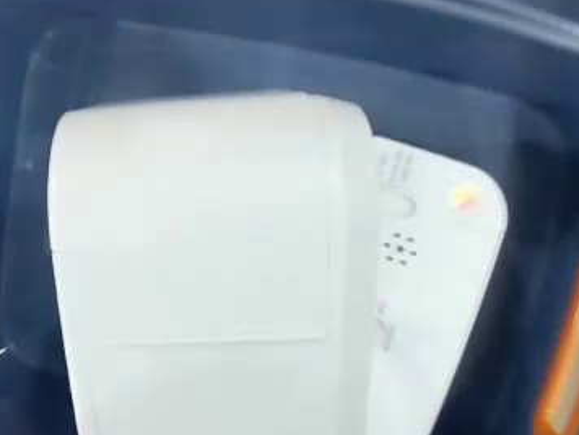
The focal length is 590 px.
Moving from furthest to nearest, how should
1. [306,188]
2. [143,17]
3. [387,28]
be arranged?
[143,17], [387,28], [306,188]

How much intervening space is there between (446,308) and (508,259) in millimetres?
65

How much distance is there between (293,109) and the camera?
0.084m

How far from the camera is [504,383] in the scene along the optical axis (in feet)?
0.845

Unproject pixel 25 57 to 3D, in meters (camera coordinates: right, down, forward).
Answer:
(-0.126, -0.080, 0.260)

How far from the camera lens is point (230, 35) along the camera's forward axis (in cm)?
25.4

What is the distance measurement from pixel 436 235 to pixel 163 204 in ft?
0.478

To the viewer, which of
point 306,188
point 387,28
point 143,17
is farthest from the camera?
point 143,17

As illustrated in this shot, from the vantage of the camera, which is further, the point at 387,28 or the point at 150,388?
the point at 387,28

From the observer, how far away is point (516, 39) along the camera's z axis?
6.79 inches

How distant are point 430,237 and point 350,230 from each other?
131 mm

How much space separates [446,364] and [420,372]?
0.034ft

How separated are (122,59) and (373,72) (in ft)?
0.378

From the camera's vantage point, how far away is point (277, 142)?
81 mm

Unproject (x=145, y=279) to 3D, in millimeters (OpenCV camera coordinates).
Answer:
(-20, 9, 81)

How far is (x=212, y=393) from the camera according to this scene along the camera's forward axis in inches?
3.36

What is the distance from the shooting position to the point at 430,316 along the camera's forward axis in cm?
20.9

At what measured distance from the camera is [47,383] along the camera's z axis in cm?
27.4

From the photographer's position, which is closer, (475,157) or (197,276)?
(197,276)

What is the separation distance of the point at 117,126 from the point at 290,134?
0.025 metres

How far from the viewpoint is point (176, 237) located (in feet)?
0.262

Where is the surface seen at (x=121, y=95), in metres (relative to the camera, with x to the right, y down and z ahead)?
(-0.078, -0.059, 0.267)

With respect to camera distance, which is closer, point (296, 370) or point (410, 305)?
point (296, 370)
